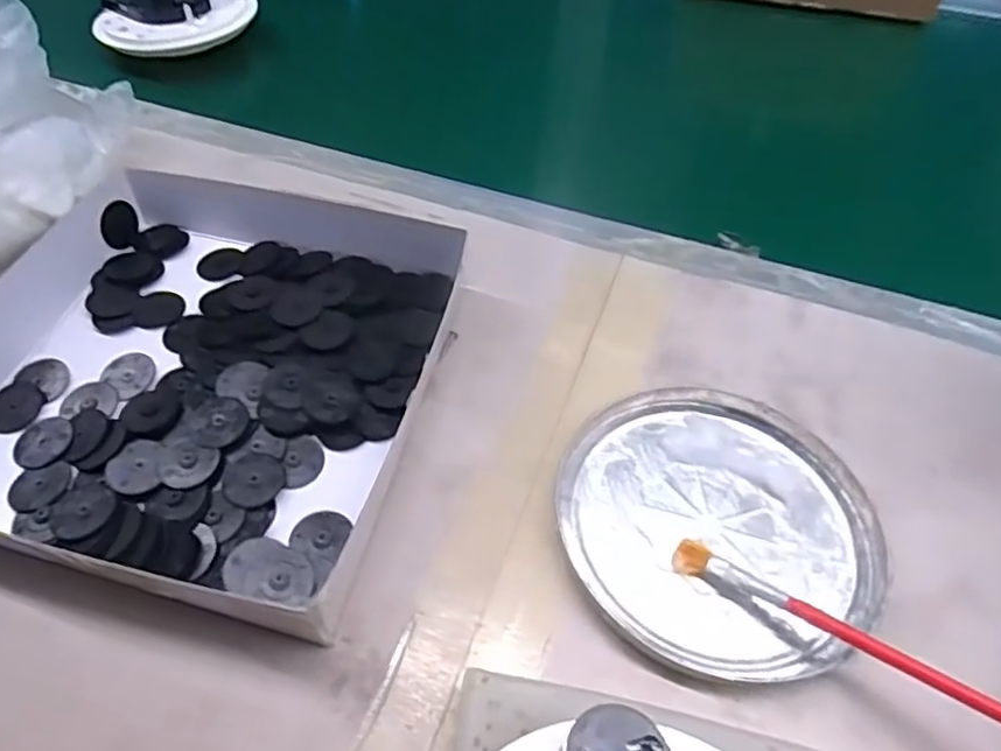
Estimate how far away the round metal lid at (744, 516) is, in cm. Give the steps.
Endpoints: (559, 535), (883, 535)
Physical size ~ 13.5 cm
Size in the image = 883 - 559 = 324 px
Focal length ~ 690 px
Distance = focal length * physical size / size in the image = 690 * 13.5 / 324 = 28.8 cm
